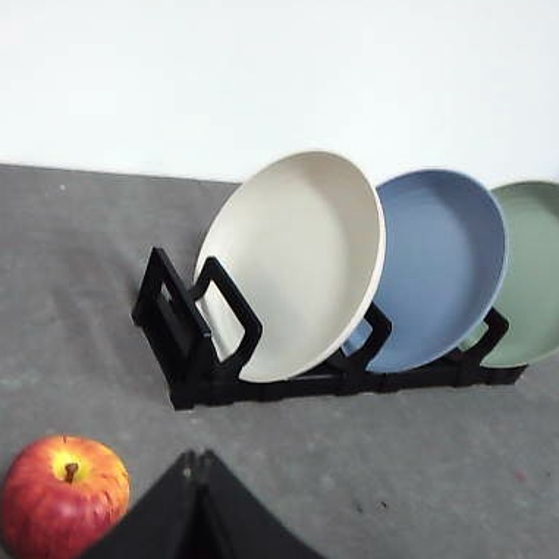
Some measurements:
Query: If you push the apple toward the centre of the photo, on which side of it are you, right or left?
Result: Left
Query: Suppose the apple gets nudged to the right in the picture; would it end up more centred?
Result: Yes
